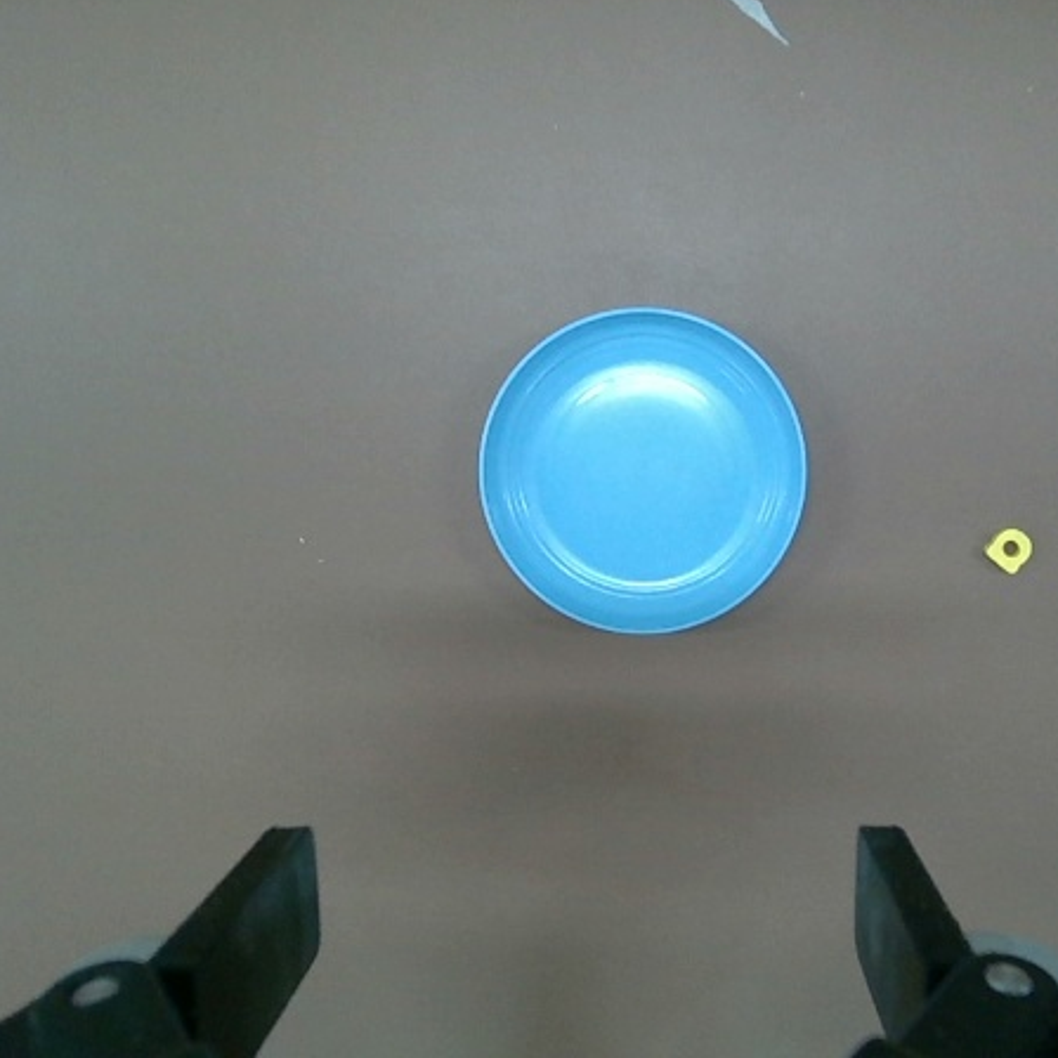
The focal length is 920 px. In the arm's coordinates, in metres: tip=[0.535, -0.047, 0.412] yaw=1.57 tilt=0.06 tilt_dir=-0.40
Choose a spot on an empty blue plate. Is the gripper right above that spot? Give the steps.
Empty blue plate: pixel (641, 468)
Where the gripper would land: (646, 508)
Offset right in the picture ≈ -0.002 m
Offset up in the picture ≈ 0.024 m
Picture right, in the arm's axes = (cos(yaw), sin(yaw)) = (cos(1.57), sin(1.57)) = (0.001, 1.000)
Picture up, in the arm's axes = (-sin(yaw), cos(yaw)) = (-1.000, 0.001)
Move = offset right * picture right + offset up * picture up = -0.002 * (0.001, 1.000) + 0.024 * (-1.000, 0.001) = (-0.024, -0.002) m
Target = tip + move = (0.535, -0.047) + (-0.024, -0.002) = (0.511, -0.049) m
Distance to move = sqrt((-0.024)^2 + (-0.002)^2) = 0.024 m
Lined up (within 0.02 m)? 0.024 >= 0.02, so no
